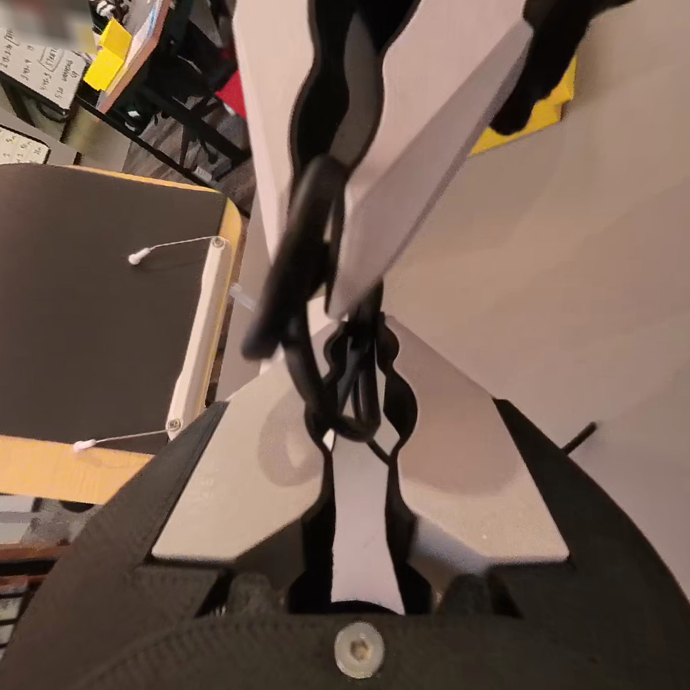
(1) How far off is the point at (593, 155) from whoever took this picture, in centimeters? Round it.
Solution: 38 cm
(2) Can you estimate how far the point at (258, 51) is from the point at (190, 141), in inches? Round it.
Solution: 154 in
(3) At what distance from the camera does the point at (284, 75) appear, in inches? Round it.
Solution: 3 in
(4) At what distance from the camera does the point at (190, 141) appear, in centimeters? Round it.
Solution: 346 cm
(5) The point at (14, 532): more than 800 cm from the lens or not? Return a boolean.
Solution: false
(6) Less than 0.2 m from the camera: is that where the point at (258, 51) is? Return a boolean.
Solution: true
